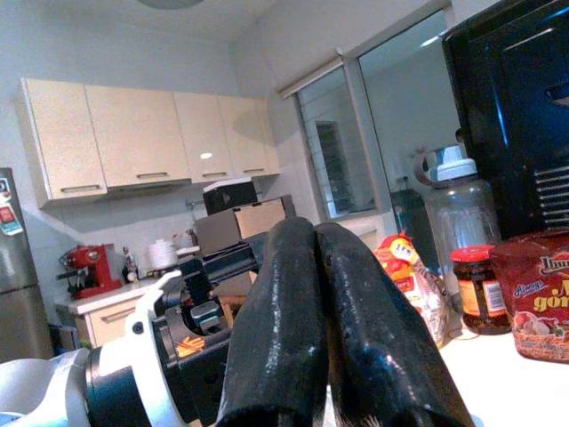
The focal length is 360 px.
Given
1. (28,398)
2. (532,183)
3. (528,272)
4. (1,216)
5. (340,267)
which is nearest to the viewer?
(340,267)

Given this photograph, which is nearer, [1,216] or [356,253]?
[356,253]

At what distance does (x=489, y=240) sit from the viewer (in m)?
0.505

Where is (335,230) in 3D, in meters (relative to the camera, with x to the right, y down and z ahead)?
(0.012, 0.005, 0.087)

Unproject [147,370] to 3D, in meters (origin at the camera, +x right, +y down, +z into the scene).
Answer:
(-0.056, 0.066, 0.146)

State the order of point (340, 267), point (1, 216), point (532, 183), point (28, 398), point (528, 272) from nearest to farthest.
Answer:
point (340, 267) → point (28, 398) → point (528, 272) → point (532, 183) → point (1, 216)

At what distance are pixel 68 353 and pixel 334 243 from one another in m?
0.155

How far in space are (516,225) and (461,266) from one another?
152mm

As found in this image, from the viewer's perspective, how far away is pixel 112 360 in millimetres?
155

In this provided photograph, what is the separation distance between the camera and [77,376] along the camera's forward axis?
0.151 meters

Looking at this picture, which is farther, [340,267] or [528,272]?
[528,272]

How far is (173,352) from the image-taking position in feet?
0.488

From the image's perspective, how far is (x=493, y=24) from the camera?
0.533 metres

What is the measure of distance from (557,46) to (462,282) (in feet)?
1.128

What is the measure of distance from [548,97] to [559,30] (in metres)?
0.085

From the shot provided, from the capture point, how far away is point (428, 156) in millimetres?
526

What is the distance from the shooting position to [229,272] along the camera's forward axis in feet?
0.547

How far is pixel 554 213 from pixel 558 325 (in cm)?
22.5

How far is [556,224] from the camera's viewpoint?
20.06 inches

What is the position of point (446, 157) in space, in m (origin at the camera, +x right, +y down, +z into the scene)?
(0.242, -0.076, 0.531)

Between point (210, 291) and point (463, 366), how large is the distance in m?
0.352

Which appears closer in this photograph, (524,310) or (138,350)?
(138,350)

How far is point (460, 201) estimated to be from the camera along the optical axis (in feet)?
1.694
